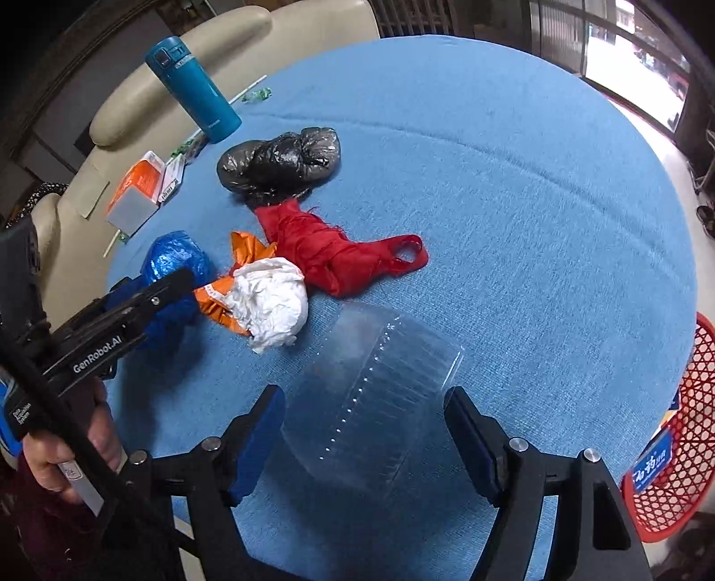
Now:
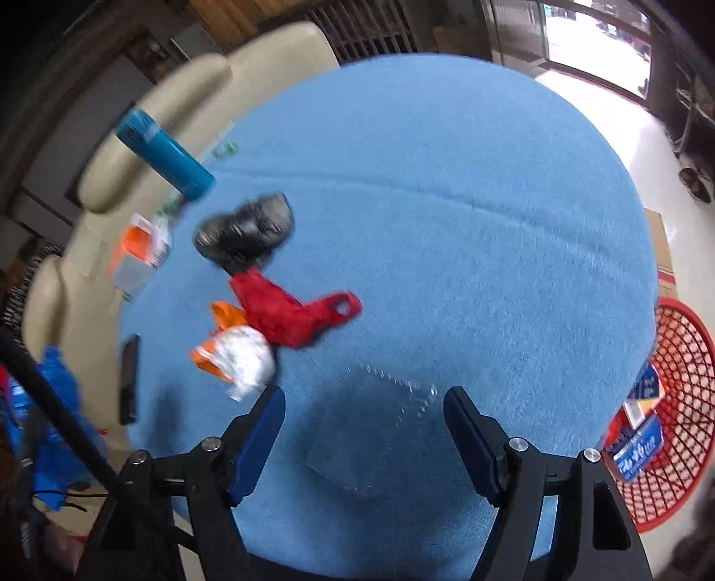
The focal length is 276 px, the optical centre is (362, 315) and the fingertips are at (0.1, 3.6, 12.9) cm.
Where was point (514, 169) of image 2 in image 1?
[580, 155]
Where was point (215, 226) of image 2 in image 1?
[248, 151]
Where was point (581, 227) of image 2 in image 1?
[642, 223]
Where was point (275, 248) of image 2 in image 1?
[314, 184]
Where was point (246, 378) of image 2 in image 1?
[274, 322]
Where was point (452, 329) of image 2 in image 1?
[532, 296]
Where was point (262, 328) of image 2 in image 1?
[301, 264]
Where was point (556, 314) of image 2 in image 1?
[626, 300]
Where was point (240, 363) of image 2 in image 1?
[268, 303]
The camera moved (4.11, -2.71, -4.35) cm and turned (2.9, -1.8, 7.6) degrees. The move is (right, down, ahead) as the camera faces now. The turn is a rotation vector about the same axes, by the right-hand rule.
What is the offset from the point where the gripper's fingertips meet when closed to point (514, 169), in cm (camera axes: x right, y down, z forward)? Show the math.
Same point in image 1: (580, 155)
Lens distortion: too large to triangulate
Estimated depth ≈ 20.6 cm
Right of the camera ≈ 14.6 cm
Down from the camera ≈ -14.0 cm
From the fingertips = (right, down, depth) − fingertips = (14.6, -14.0, 20.6) − (0.1, 3.6, 12.9) = (14.5, -17.6, 7.7) cm
Between the fingers? no
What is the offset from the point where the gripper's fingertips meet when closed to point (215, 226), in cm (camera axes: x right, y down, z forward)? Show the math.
Same point in image 1: (248, 151)
Lens distortion: too large to triangulate
Estimated depth ≈ 25.1 cm
Right of the camera ≈ -15.5 cm
Down from the camera ≈ -9.4 cm
From the fingertips = (right, down, depth) − fingertips = (-15.5, -9.4, 25.1) − (0.1, 3.6, 12.9) = (-15.6, -13.0, 12.2) cm
Between the fingers? no
